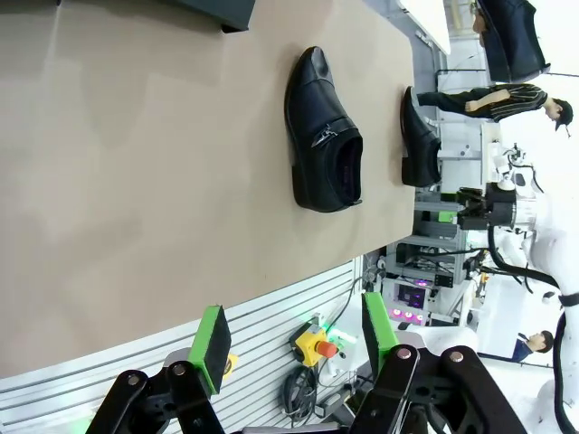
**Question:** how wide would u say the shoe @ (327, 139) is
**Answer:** Probably around 4.1 in.

